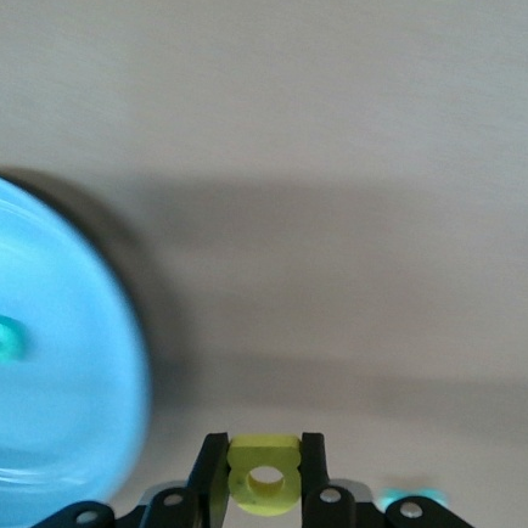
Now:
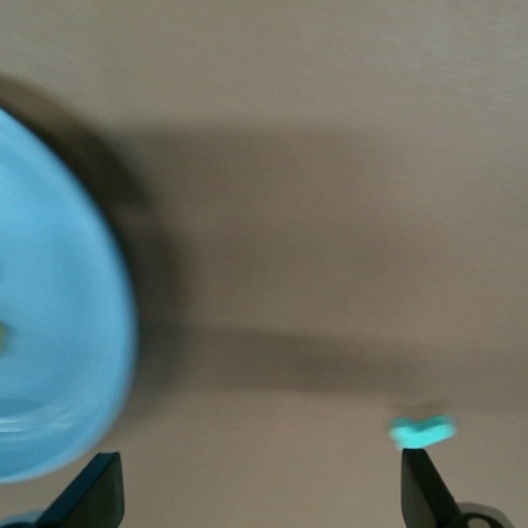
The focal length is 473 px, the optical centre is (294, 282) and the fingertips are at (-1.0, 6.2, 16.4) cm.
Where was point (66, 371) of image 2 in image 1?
[86, 430]
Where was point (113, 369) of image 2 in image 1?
[125, 428]
